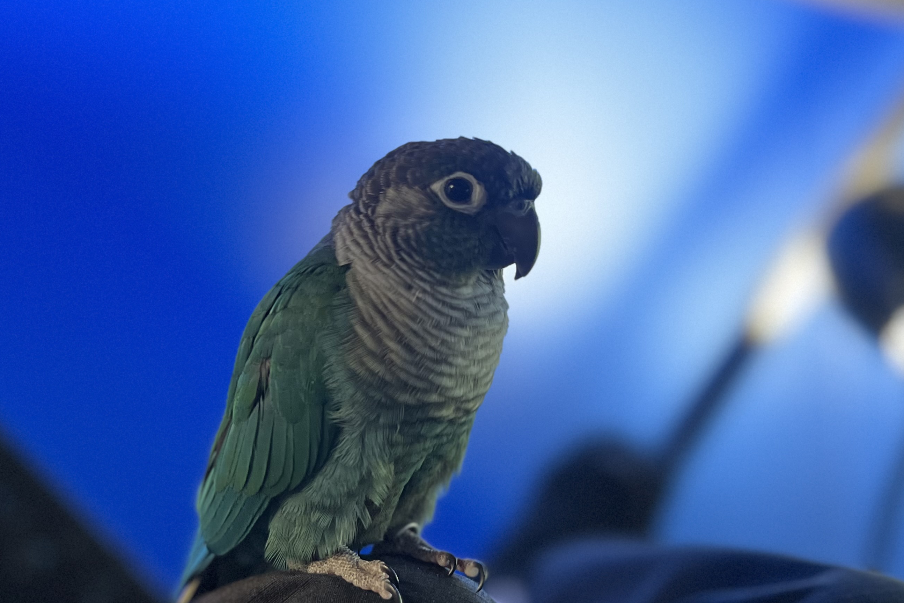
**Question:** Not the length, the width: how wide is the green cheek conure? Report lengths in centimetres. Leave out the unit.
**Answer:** 7.3

